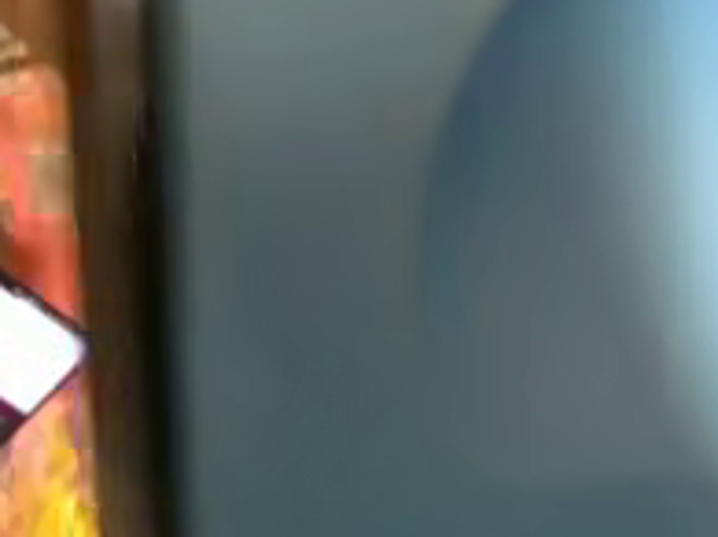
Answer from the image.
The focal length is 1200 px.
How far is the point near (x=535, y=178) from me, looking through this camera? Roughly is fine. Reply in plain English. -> I'd estimate 7cm.
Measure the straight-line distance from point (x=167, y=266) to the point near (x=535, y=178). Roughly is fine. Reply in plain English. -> Best guess: 2cm.
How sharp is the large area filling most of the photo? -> Very blurry and out of focus
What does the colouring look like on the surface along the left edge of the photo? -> It is a patchy mix of red and orange, with bright yellow towards the bottom.
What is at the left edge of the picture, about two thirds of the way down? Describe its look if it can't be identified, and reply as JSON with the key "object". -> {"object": "a bright white shape with a dark border and a pointed corner, partly cut off by the photo's edge"}
